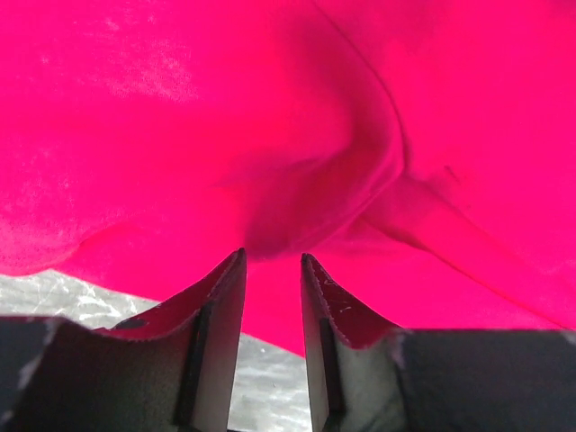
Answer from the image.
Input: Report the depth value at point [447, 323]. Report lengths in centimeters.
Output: 21.3
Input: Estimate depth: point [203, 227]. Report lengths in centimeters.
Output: 16.3
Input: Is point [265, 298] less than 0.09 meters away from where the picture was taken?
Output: no
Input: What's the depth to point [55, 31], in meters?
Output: 0.113
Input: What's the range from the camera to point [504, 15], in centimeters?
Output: 11.5
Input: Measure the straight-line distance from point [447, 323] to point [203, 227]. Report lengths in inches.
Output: 6.2
